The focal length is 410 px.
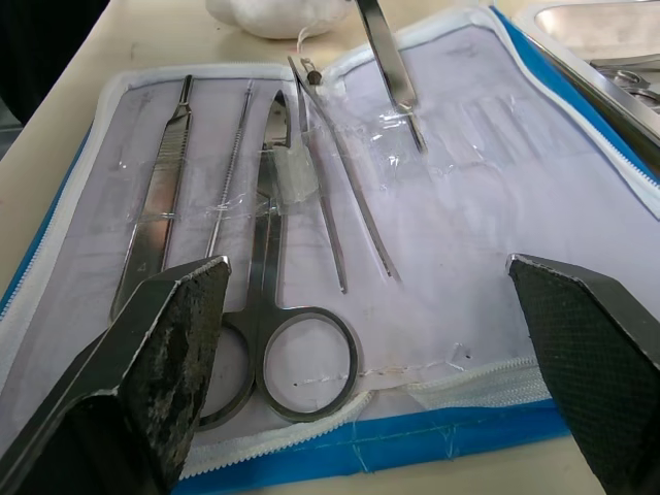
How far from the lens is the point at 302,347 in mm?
95

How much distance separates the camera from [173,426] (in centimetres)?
6.4

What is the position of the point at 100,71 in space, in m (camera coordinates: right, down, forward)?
(-0.105, -0.079, 0.183)

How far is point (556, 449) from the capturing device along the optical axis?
7.9 centimetres

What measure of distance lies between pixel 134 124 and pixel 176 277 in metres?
0.075

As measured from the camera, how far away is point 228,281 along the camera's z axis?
103 mm

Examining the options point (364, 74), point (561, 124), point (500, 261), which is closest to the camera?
point (500, 261)

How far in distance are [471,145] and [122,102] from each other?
13.0cm

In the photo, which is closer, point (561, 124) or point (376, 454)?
point (376, 454)

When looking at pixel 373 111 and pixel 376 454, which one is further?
pixel 373 111

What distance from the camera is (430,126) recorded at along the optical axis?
136 mm

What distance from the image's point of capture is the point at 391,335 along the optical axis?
95mm

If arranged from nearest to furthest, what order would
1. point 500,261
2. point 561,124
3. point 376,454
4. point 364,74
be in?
point 376,454 < point 500,261 < point 561,124 < point 364,74

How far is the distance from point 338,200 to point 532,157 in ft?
0.196

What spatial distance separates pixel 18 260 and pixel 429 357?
0.360 ft

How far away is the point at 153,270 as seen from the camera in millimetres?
105

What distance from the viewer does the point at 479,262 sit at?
103 millimetres

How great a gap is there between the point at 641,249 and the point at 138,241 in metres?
0.132

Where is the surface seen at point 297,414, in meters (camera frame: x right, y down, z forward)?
(-0.007, 0.035, 0.084)

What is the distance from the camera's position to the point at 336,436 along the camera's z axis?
8.1 cm

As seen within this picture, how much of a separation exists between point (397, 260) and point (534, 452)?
5.1cm

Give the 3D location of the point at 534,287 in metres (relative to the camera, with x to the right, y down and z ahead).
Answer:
(0.047, 0.010, 0.092)
